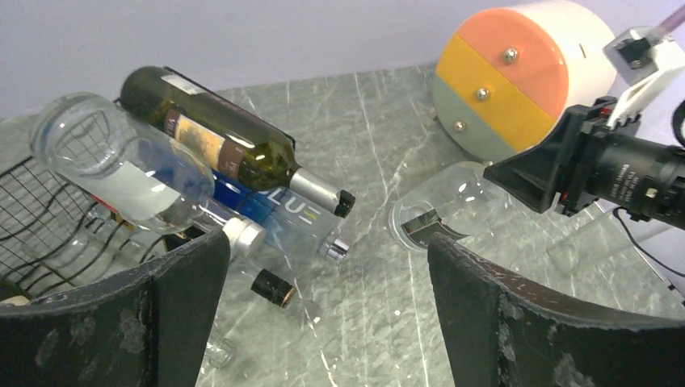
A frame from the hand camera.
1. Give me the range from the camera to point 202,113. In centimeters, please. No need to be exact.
38 centimeters
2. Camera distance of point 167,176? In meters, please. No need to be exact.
0.34 meters
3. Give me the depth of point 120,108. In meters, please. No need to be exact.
0.37 meters
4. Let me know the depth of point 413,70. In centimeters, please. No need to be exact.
80 centimeters
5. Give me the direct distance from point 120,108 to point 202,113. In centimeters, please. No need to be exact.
8 centimeters
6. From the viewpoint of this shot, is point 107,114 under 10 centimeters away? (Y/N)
N
